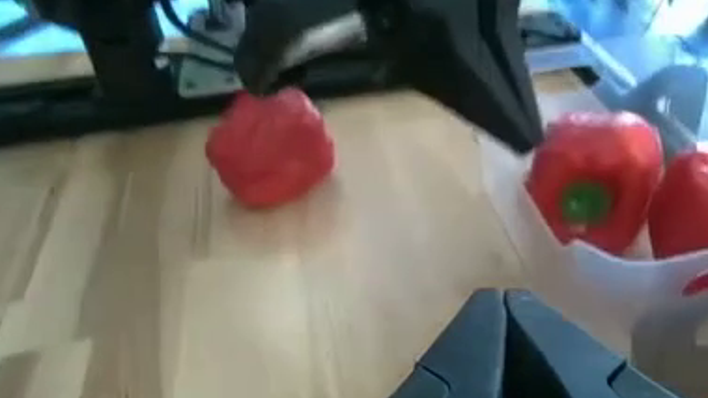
(1) So how far away from us is pixel (576,124) in this picture?
(A) 16 centimeters
(B) 9 centimeters
(C) 30 centimeters
(D) 56 centimeters
Solution: C
(2) Is pixel (254,307) further back in the scene than pixel (572,191)?
(A) Yes
(B) No
Solution: A
(3) When you look at this picture and think about how far things are from the camera, which would you say is nearer, pixel (247,105) or pixel (286,294)?
(A) pixel (286,294)
(B) pixel (247,105)
Solution: A
(4) Straight-line distance, pixel (286,294) to pixel (254,307)? Roughly is fine.
Solution: 2 centimeters
